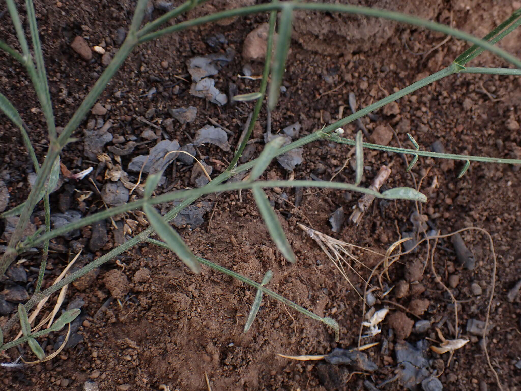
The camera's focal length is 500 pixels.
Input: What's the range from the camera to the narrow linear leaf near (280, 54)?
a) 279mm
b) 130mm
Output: b
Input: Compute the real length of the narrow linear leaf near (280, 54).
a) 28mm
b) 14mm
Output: a
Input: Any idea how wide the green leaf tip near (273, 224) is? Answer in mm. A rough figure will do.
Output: 4mm.
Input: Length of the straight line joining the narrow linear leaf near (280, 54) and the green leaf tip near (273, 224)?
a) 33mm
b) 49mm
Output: b
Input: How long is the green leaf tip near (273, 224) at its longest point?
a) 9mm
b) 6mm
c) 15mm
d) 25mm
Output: d
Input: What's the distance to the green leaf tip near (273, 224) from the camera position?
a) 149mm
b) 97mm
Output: a
